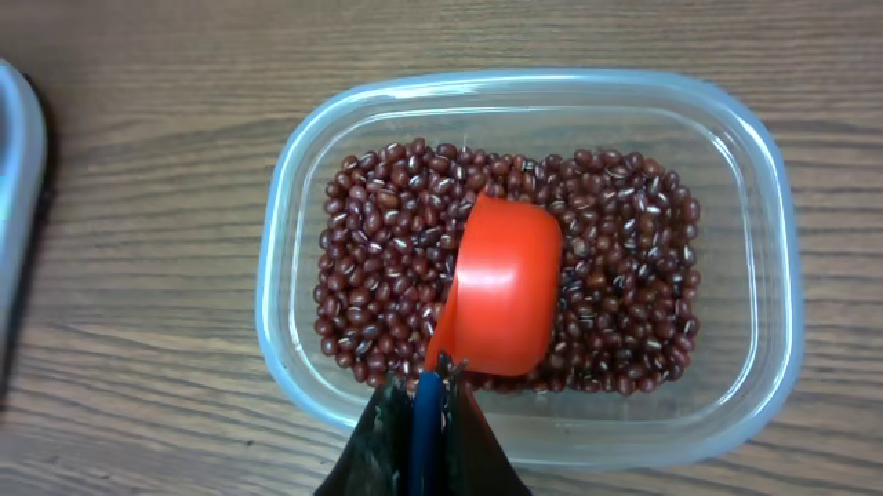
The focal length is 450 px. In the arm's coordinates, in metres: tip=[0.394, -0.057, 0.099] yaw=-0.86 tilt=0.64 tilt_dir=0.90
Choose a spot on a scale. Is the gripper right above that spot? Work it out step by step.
Scale: pixel (22, 124)
Going straight down, the gripper lands at: (471, 371)
Offset right in the image ≈ -0.246 m
Offset up in the image ≈ 0.127 m
Image right, in the arm's axes = (cos(yaw), sin(yaw)) = (cos(-0.86), sin(-0.86)) = (0.652, -0.758)
Image up, in the arm's axes = (-sin(yaw), cos(yaw)) = (0.758, 0.652)
Move = offset right × image right + offset up × image up = -0.246 × (0.652, -0.758) + 0.127 × (0.758, 0.652) = (-0.064, 0.269) m
Goal = tip + move = (0.394, -0.057) + (-0.064, 0.269) = (0.330, 0.212) m
Length of the move = √((-0.064)² + 0.269²) = 0.277 m
Lined up (within 0.02 m)? 0.277 ≥ 0.02, so no
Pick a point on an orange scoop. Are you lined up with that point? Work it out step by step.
Orange scoop: pixel (494, 321)
Going straight down, the gripper lands at: (471, 371)
Offset right in the image ≈ 0.012 m
Offset up in the image ≈ 0.020 m
Image right, in the arm's axes = (cos(yaw), sin(yaw)) = (cos(-0.86), sin(-0.86)) = (0.652, -0.758)
Image up, in the arm's axes = (-sin(yaw), cos(yaw)) = (0.758, 0.652)
Move = offset right × image right + offset up × image up = 0.012 × (0.652, -0.758) + 0.020 × (0.758, 0.652) = (0.023, 0.004) m
Goal = tip + move = (0.394, -0.057) + (0.023, 0.004) = (0.417, -0.053) m
Length of the move = √(0.023² + 0.004²) = 0.023 m
Lined up (within 0.02 m)? 0.023 ≥ 0.02, so no
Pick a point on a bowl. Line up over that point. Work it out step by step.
Bowl: pixel (534, 112)
Going straight down, the gripper lands at: (471, 371)
Offset right in the image ≈ 0.026 m
Offset up in the image ≈ 0.090 m
Image right, in the arm's axes = (cos(yaw), sin(yaw)) = (cos(-0.86), sin(-0.86)) = (0.652, -0.758)
Image up, in the arm's axes = (-sin(yaw), cos(yaw)) = (0.758, 0.652)
Move = offset right × image right + offset up × image up = 0.026 × (0.652, -0.758) + 0.090 × (0.758, 0.652) = (0.085, 0.039) m
Goal = tip + move = (0.394, -0.057) + (0.085, 0.039) = (0.479, -0.018) m
Length of the move = √(0.085² + 0.039²) = 0.094 m
Lined up to begin with (within 0.02 m)? 0.094 ≥ 0.02, so no
